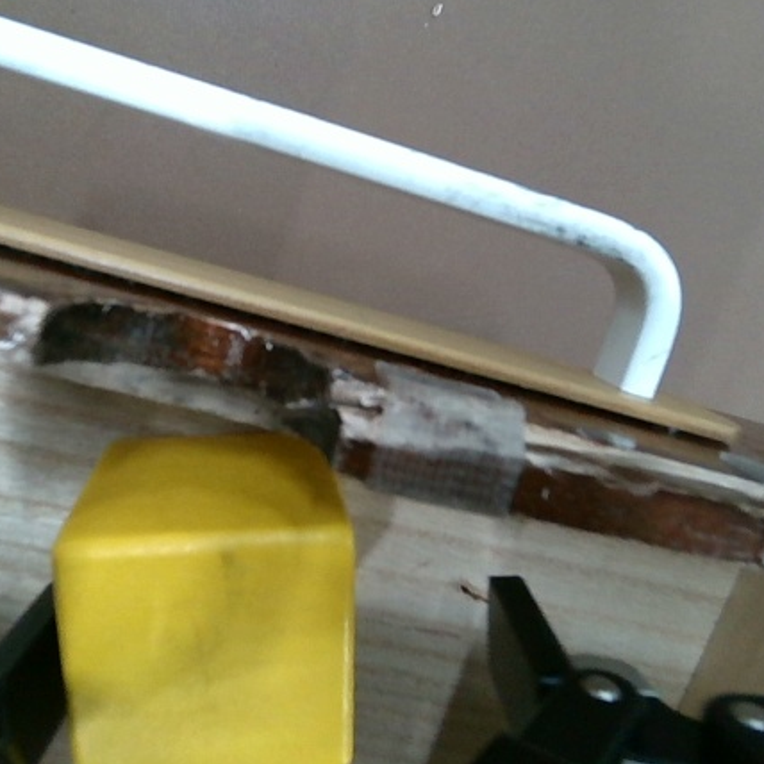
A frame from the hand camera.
Would the block at x=206, y=604 be in the half of this photo touching the neighbouring image if the neighbour went on the right? Answer: No
If you were aiming the camera, would you swing it right or left to put the handle at x=224, y=115 dead centre? Answer: Left
